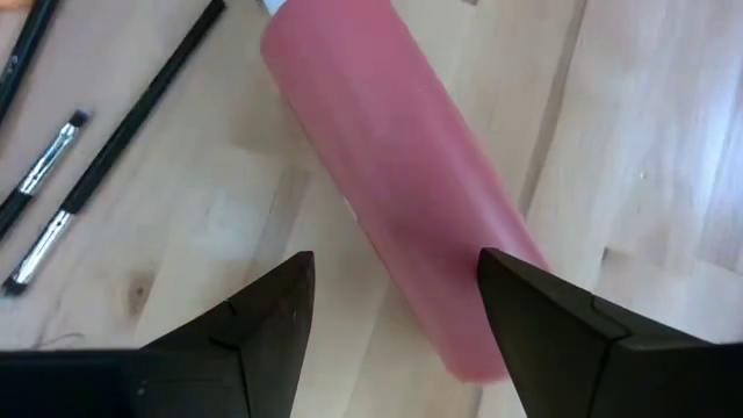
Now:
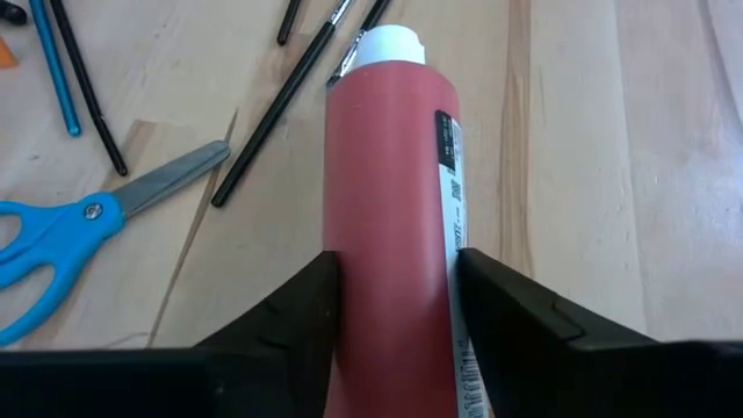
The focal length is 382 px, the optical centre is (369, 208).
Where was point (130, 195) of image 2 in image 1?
out of view
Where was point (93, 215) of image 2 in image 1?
out of view
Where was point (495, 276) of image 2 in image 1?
on the gripper
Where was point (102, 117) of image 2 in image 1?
out of view
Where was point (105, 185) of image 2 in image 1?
out of view
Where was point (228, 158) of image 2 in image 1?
out of view
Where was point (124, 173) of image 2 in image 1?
out of view
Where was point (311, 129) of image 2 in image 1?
out of view
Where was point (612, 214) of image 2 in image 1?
out of view
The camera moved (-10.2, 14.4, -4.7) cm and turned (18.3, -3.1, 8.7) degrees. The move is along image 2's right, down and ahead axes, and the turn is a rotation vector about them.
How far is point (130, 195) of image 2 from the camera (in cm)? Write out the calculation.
Same point in image 1: out of view, so can't triangulate
Depth by eye ≈ 15.0 cm
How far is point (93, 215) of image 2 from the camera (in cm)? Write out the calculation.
Same point in image 1: out of view, so can't triangulate
Depth by eye ≈ 14.6 cm
